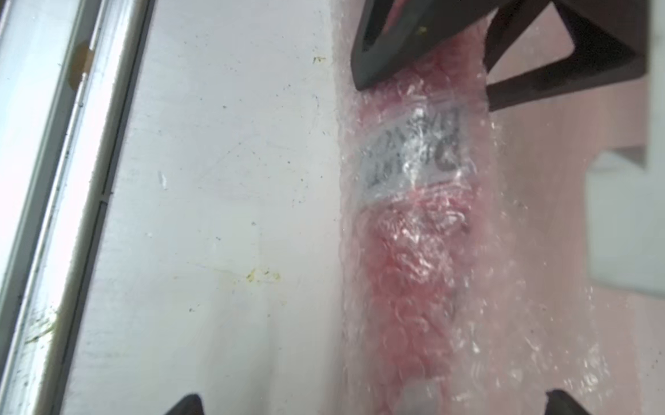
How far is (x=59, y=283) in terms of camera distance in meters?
0.156

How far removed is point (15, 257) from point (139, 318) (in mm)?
45

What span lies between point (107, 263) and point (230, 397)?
0.226 feet

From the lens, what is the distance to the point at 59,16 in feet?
0.535

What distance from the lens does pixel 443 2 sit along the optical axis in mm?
98

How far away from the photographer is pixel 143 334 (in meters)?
0.161

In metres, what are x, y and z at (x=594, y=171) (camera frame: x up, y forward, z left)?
(0.008, 0.079, -0.059)

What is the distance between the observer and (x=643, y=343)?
0.235 metres

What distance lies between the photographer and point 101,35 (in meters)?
0.167

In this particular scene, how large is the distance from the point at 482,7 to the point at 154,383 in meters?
0.168

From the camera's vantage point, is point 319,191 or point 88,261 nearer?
point 88,261

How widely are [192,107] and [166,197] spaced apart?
0.038m

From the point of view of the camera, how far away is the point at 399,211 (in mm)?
136

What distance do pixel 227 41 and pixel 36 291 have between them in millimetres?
117

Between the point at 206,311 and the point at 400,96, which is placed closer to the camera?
the point at 400,96

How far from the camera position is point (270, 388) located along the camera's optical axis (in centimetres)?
17.1

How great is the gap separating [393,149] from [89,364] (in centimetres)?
13.4

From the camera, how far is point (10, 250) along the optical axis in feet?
0.501

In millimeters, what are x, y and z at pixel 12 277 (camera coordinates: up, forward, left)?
(-23, 152, 111)

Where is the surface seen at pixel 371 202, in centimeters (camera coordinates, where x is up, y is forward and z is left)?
(0.2, 14.2, -1.5)

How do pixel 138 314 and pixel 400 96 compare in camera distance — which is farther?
pixel 138 314
